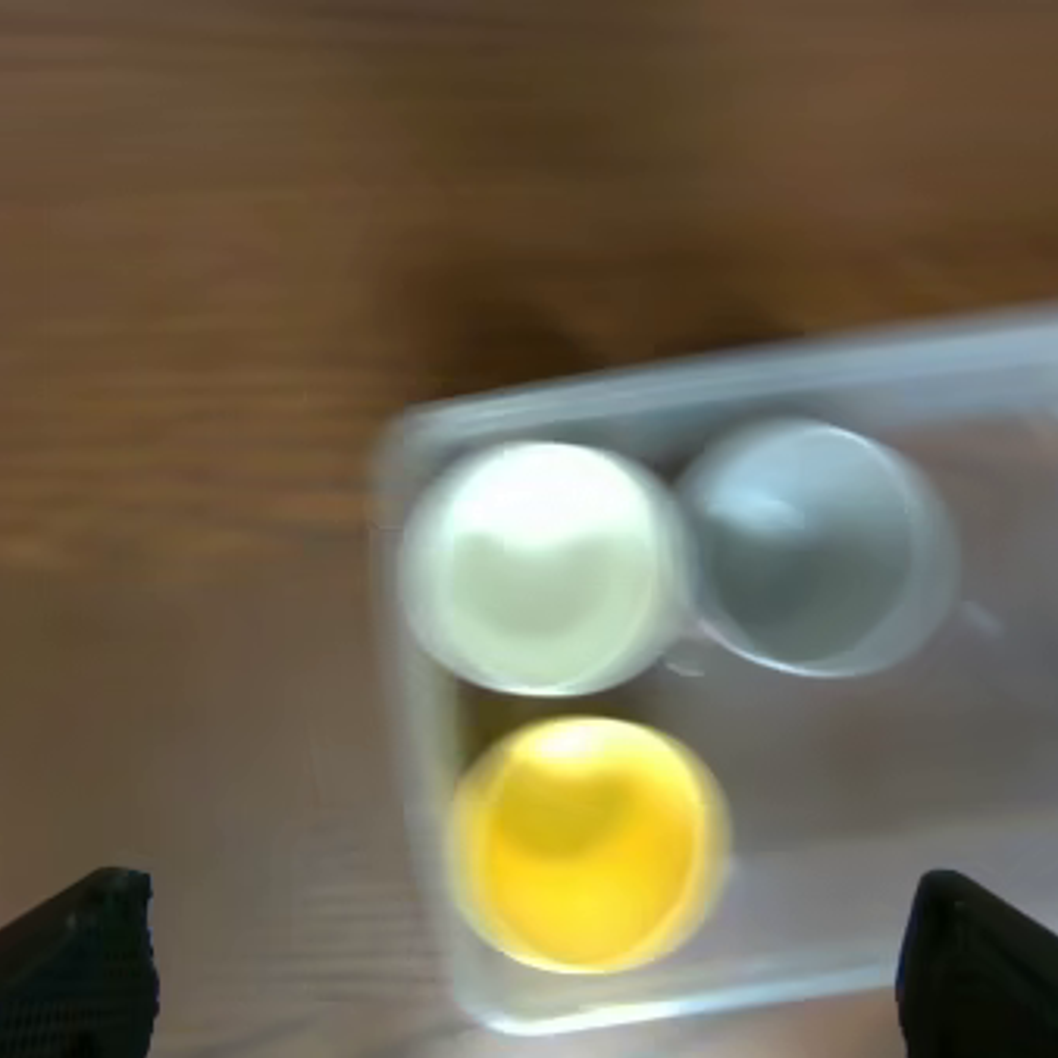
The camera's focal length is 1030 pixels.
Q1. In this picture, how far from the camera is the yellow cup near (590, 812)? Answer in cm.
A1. 32.1 centimeters

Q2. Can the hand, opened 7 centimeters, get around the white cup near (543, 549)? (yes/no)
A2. no

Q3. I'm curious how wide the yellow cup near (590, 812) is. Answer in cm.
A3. 8.6 centimeters

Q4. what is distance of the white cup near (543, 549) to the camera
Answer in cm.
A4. 32.4 centimeters

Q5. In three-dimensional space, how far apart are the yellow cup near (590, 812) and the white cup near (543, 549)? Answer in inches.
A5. 3.3 inches

